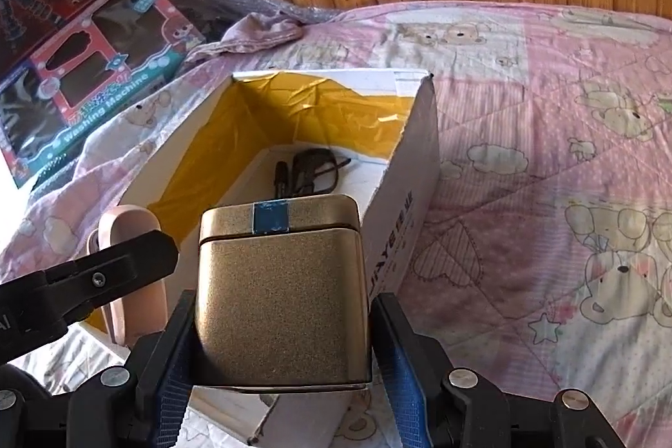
(1) Check whether the width of the gold tin near (281, 275) is under 20 mm.
Solution: no
(2) Of the gold tin near (281, 275) and the pink blanket near (611, 237), which is a longer way from the camera?
Solution: the pink blanket
